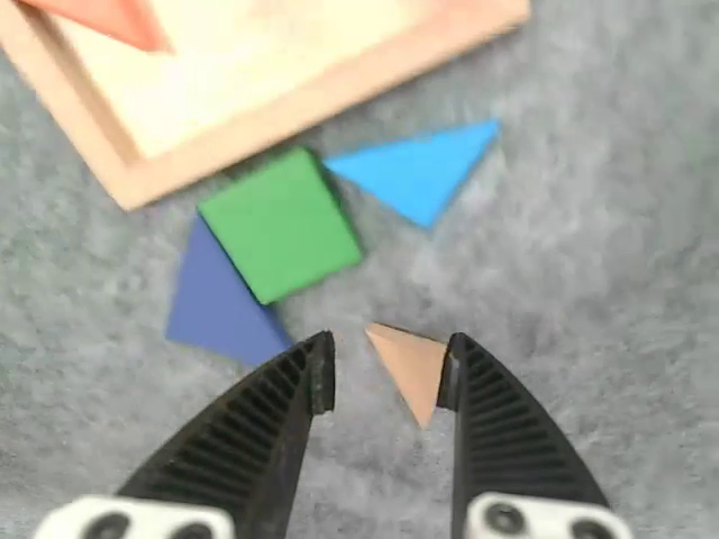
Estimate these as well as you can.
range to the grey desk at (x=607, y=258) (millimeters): 170
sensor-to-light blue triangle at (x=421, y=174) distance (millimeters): 148
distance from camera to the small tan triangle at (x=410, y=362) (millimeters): 176
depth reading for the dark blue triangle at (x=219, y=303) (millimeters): 166
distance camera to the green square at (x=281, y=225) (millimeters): 155
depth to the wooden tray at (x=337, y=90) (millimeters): 137
